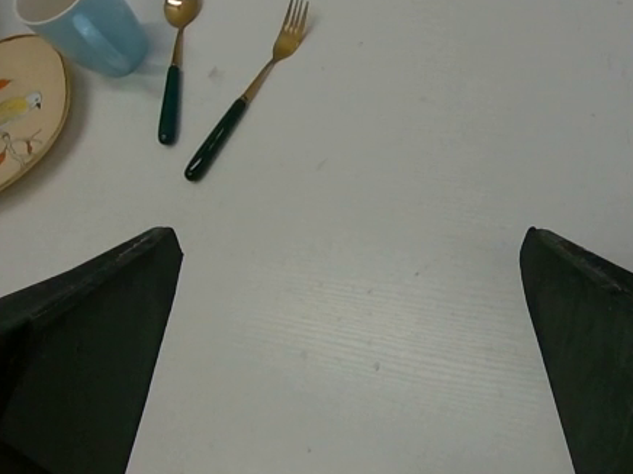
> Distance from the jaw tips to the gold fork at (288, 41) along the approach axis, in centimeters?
Still 34.0 cm.
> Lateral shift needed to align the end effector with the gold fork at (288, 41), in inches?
Estimate: 2.2 in left.
